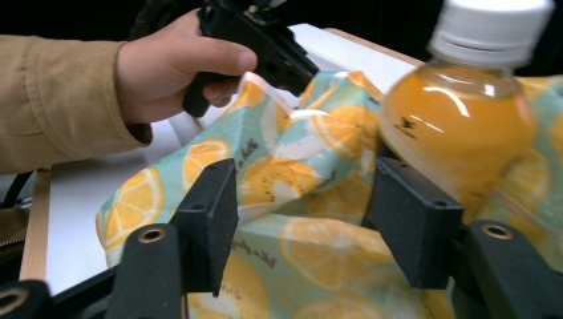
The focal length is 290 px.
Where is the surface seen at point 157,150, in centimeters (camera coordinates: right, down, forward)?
(-13.8, -0.9, 32.2)

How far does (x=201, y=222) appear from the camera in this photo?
0.070 meters

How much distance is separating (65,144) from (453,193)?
0.285 meters

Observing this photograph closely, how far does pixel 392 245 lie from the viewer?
0.087 meters

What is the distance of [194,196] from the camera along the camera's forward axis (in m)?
0.076

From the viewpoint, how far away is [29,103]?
0.221 m

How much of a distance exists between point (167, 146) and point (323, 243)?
25.0cm

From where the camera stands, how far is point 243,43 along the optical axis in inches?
7.99

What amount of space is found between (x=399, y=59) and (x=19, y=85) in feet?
1.643

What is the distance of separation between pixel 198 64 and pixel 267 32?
0.059 m

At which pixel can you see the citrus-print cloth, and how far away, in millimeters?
(312,259), 133 millimeters

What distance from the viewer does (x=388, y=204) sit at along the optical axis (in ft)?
0.294

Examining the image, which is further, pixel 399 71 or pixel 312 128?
pixel 399 71

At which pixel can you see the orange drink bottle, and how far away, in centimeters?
[458,125], 10.5 centimeters

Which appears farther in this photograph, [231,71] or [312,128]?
[231,71]

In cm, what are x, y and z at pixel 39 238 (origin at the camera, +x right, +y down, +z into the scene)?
(-20.4, 6.7, 24.1)

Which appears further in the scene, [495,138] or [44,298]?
[495,138]

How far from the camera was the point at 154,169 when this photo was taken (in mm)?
135

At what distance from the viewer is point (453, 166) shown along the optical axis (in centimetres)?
11.0
